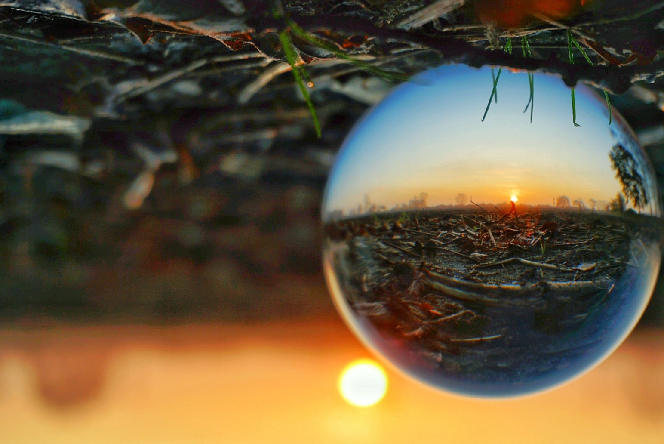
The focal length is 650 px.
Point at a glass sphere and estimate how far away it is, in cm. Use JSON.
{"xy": [490, 230], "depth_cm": 14.6}
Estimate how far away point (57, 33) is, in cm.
16.8
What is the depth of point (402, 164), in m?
0.152
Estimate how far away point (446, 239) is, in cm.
14.9
